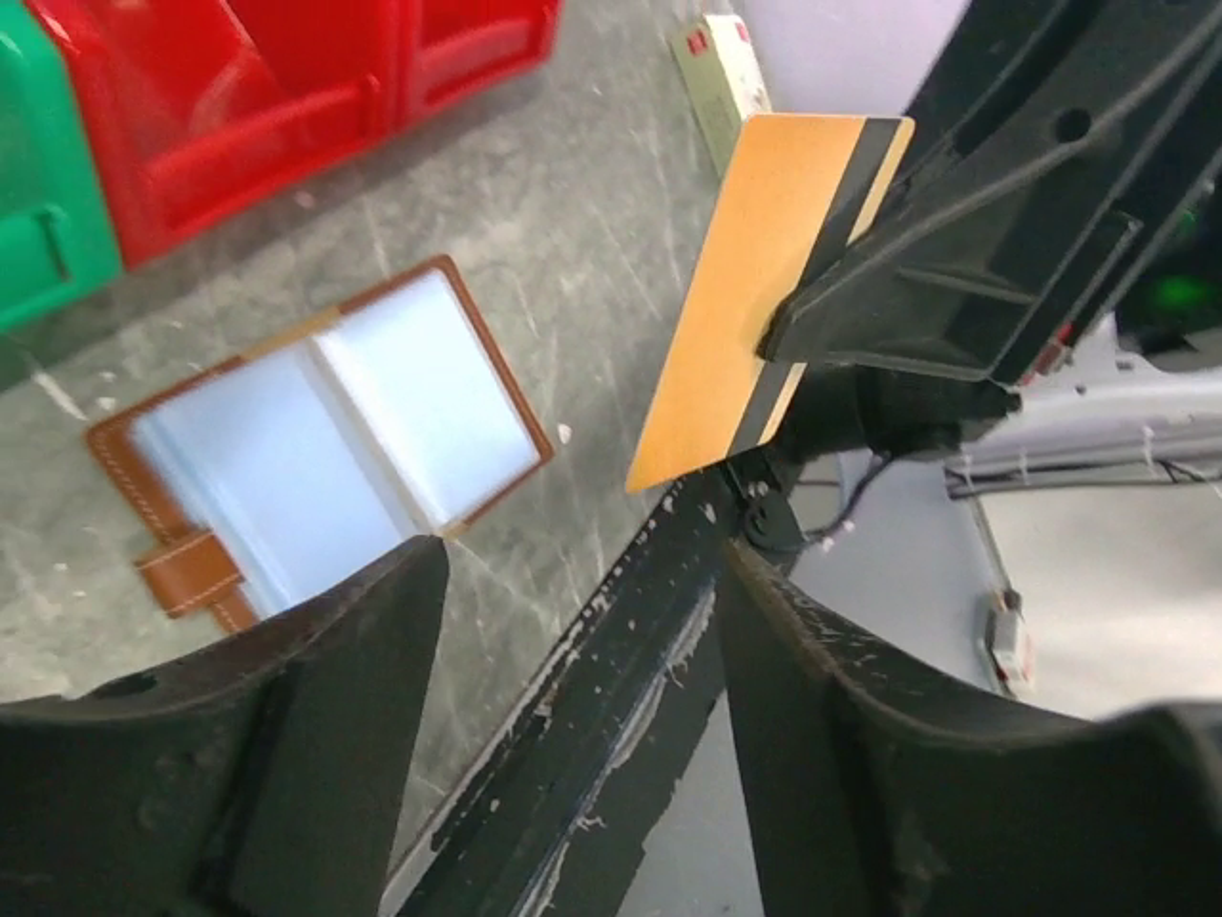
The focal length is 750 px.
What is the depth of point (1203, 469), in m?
0.675
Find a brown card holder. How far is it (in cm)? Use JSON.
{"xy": [188, 572], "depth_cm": 23.1}
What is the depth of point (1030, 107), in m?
0.165
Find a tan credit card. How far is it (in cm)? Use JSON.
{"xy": [808, 176], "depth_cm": 14.3}
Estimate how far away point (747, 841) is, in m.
0.444
